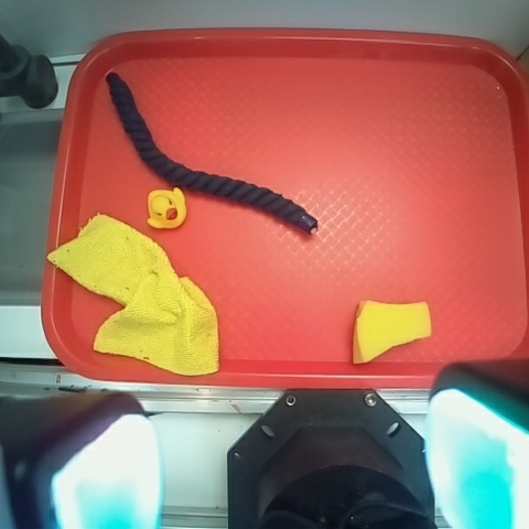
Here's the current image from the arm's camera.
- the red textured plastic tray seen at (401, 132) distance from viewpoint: 30.7 centimetres
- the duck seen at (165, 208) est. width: 3.0 centimetres
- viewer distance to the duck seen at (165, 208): 28.1 centimetres
